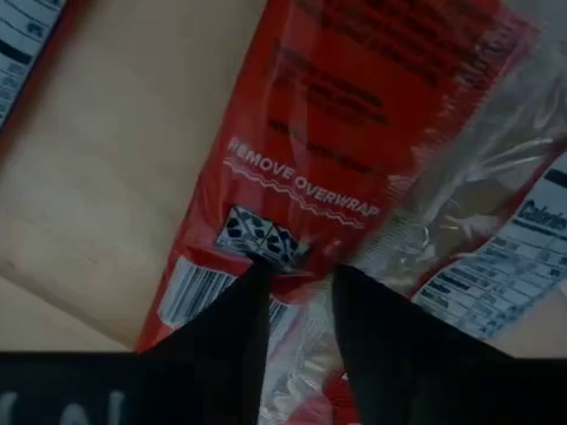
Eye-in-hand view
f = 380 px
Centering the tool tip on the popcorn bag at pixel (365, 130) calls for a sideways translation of 1.1 cm to the right.
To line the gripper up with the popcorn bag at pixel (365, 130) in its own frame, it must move 4.4 cm up.
